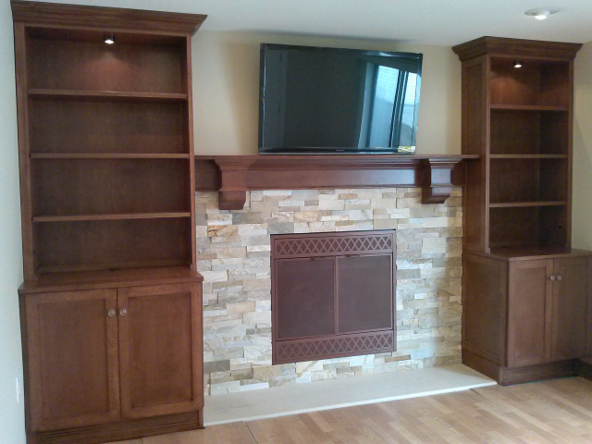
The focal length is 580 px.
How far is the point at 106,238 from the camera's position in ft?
11.2

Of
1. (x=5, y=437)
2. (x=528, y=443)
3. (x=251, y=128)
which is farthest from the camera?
(x=251, y=128)

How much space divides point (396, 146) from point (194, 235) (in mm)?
1469

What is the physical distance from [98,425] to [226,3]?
2.30m

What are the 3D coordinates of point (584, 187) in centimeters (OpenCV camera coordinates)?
(202, -24, 405)

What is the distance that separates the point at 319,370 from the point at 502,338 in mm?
1218

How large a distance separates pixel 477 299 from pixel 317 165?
1.49 m

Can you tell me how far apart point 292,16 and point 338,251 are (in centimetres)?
151

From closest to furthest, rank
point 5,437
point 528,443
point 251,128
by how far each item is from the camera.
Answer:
point 5,437 → point 528,443 → point 251,128

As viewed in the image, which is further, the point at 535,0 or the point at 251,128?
the point at 251,128

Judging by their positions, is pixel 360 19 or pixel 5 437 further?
pixel 360 19

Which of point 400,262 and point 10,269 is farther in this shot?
point 400,262

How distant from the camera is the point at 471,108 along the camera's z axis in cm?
402

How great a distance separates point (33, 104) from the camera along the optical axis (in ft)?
10.6

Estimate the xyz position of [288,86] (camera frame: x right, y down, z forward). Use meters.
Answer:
(-0.05, -0.82, 3.52)

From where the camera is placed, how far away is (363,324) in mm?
3951

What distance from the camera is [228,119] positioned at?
3590 millimetres

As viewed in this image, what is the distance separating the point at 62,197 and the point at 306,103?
154cm

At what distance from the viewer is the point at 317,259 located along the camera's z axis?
3.81 m

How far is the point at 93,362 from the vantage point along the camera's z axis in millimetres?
2973

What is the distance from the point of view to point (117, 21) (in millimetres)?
3072

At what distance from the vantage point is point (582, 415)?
333 cm

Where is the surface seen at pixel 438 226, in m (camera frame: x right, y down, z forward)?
(1.01, 0.03, 4.07)
